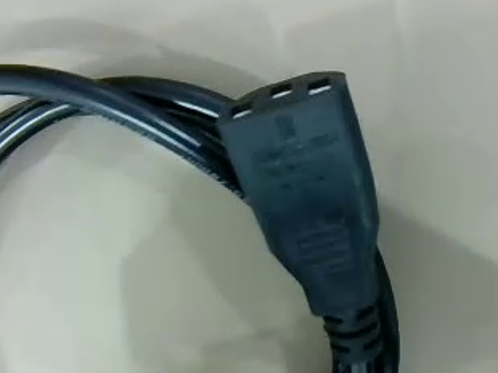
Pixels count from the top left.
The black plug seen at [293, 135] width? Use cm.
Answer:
about 2.1cm
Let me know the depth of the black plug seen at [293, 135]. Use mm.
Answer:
about 95mm
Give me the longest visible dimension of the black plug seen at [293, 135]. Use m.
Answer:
about 0.049m
